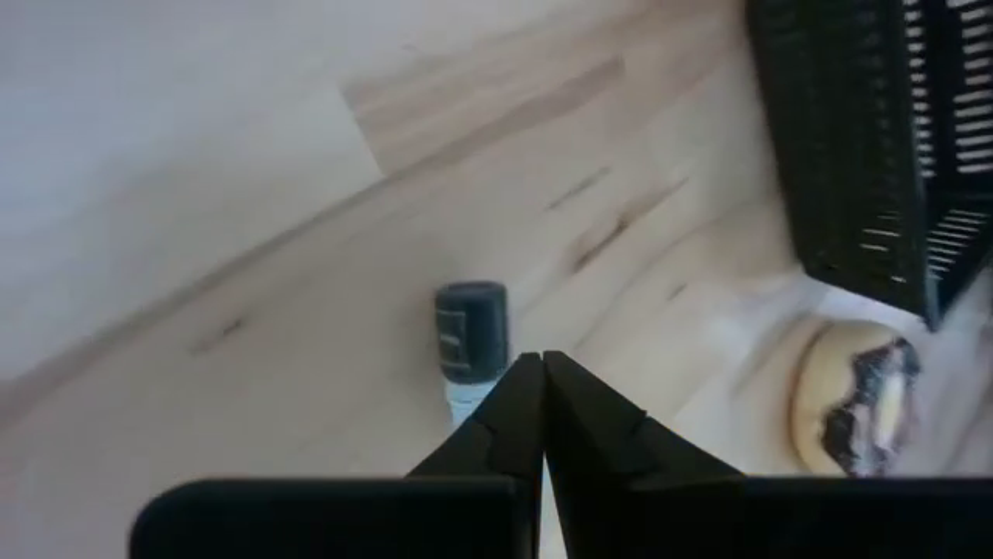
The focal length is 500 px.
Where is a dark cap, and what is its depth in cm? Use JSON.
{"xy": [470, 336], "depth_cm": 12.9}
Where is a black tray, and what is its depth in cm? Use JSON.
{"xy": [869, 140], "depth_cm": 18.1}
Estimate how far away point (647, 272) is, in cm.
18.0
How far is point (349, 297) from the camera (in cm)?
12.4
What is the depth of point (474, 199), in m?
0.139
